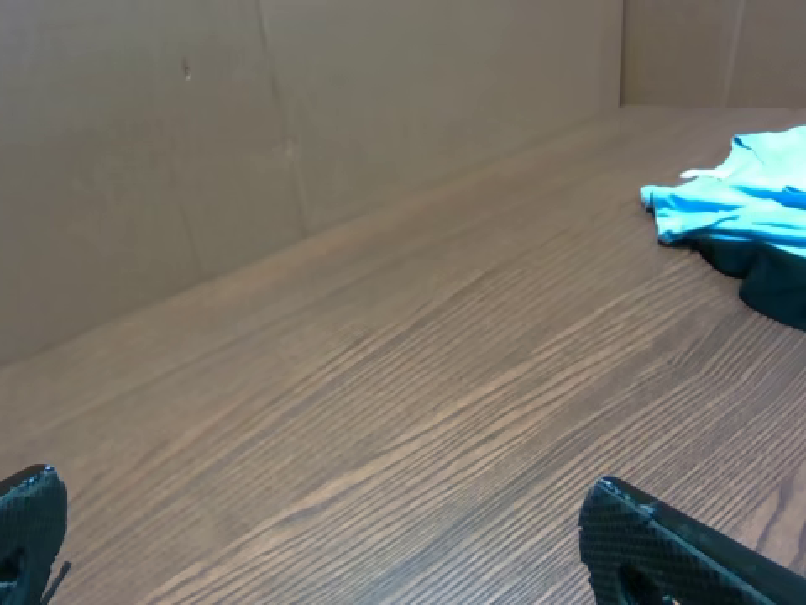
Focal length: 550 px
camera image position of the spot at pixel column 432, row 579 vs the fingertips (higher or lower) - lower
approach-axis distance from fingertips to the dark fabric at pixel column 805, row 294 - 27.6 centimeters
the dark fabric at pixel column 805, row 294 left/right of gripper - right
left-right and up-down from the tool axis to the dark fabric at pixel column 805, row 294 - right by 33.9 centimeters / down by 9.0 centimeters
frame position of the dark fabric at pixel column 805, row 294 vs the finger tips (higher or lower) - higher
